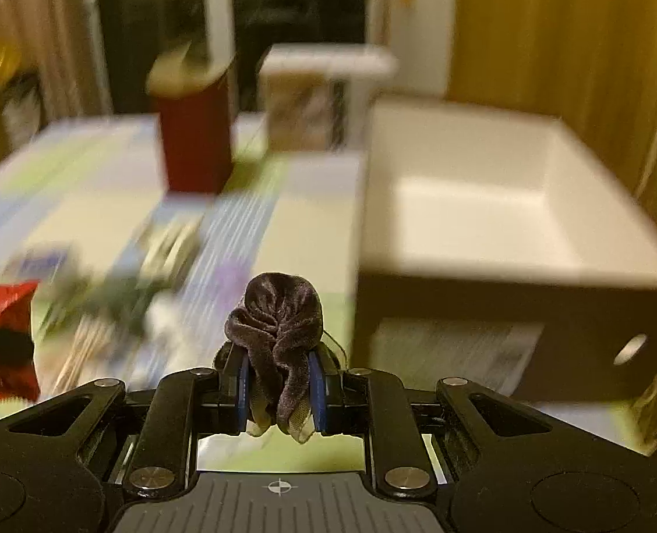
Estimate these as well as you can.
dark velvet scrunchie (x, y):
(278,329)
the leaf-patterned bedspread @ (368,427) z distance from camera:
leaf-patterned bedspread not visible
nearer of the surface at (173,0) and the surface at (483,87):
the surface at (483,87)
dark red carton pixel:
(196,137)
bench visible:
NO
